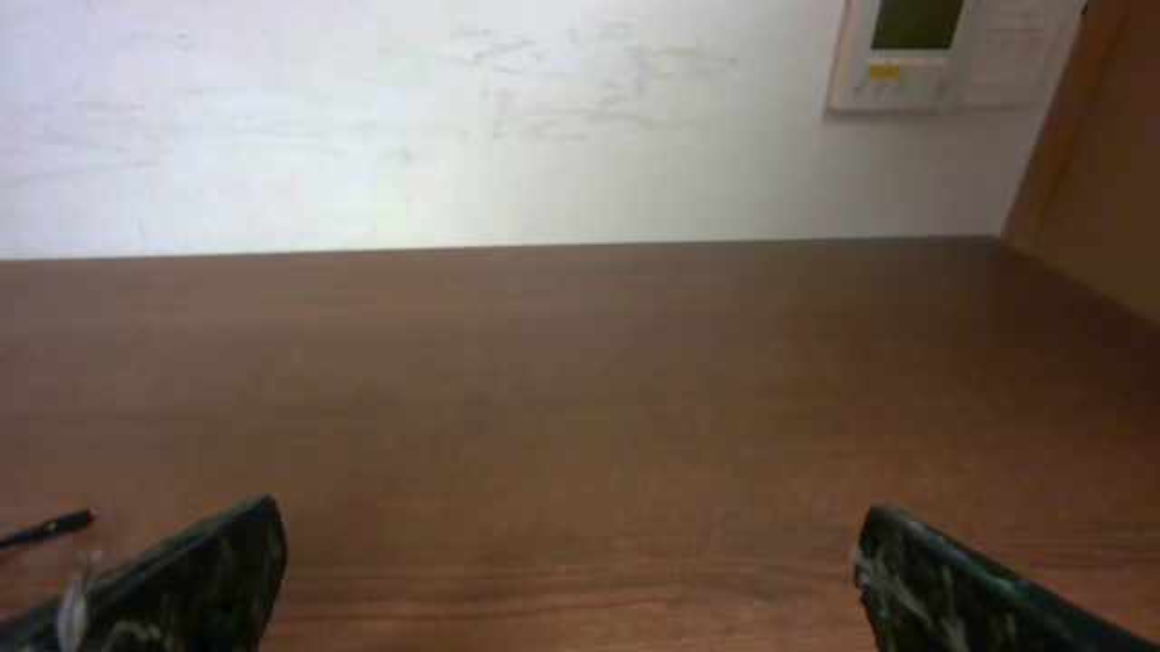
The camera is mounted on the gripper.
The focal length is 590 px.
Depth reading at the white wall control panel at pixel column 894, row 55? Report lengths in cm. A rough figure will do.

55 centimetres

